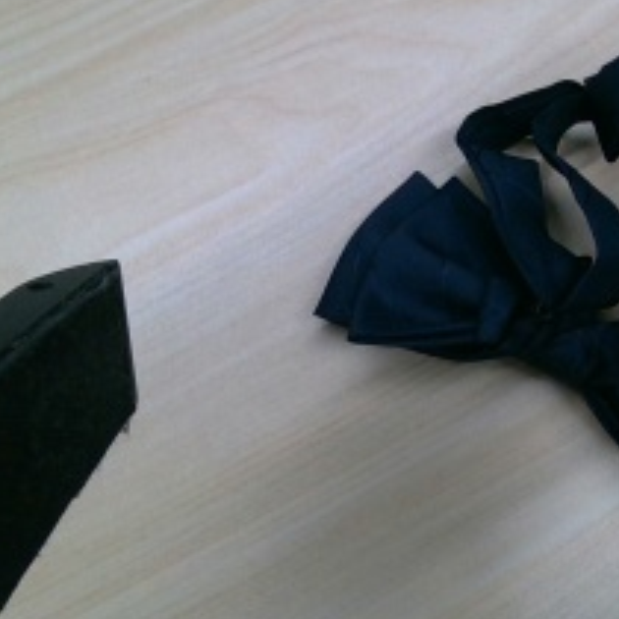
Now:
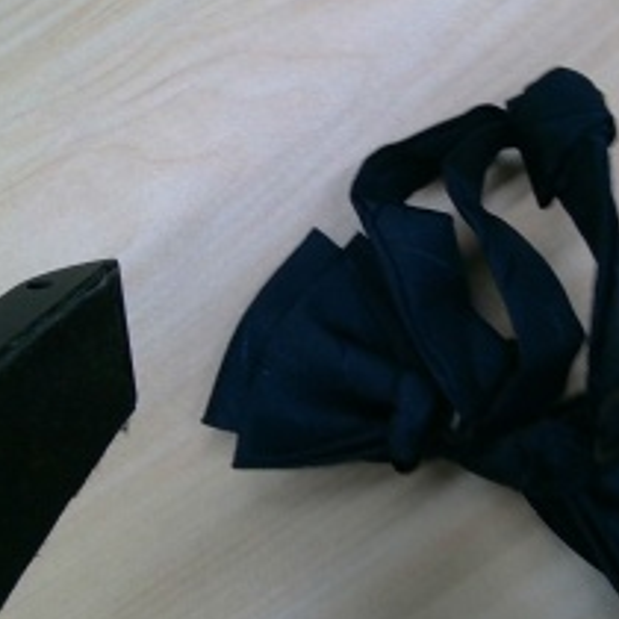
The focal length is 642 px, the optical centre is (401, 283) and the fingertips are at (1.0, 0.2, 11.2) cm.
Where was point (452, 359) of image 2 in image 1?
[536, 263]
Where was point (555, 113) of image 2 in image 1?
out of view
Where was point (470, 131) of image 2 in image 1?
[553, 100]
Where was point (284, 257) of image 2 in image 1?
[390, 192]
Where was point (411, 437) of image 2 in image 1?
[496, 327]
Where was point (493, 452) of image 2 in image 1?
[563, 343]
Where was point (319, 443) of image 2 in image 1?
[419, 329]
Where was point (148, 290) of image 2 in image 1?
[271, 211]
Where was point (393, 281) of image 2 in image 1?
[492, 204]
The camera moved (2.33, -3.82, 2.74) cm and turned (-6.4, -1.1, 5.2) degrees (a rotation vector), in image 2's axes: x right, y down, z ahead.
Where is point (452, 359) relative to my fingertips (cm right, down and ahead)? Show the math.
In image 1: (536, 263)
Lens distortion: small
With the camera's turn undone = (536, 263) rotated by (6.4, 1.1, -5.2) degrees = (545, 178)
Parallax in y = 178 − 359 = -181 px
Pixels from centre = 178 − 283 = -105 px
Depth = (focal length × move down − pixels from centre × move ahead) / parallax = (642 × (-3.82) − (-105) × 2.74) / (-181) = (-2452.44 − (-287.7)) / (-181) = -2164.74 / (-181) = 12.0 cm
Right of the camera = (x − centre x) × depth / focal length = (452 − 401) × 12.0 / 642 = 1.0 cm
Down from the camera = (y − centre y) × depth / focal length = (359 − 283) × 12.0 / 642 = 1.4 cm
Offset = (right, down, depth) − fingertips = (1.0, 1.4, 12.0) − (1.0, 0.2, 11.2) = (0.0, 1.2, 0.8) cm
Between the fingers? maybe
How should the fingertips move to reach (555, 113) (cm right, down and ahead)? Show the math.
In image 1: out of view, so can't triangulate
Depth ≈ 12.0 cm
Right of the camera = (x − centre x) × depth / focal length = (555 − 401) × 12.0 / 642 = 2.9 cm
Down from the camera = (y − centre y) × depth / focal length = (113 − 283) × 12.0 / 642 = -3.2 cm
Offset = (right, down, depth) − fingertips = (2.9, -3.2, 12.0) − (1.0, 0.2, 11.2) = (1.9, -3.4, 0.8) cm
Between the fingers? no
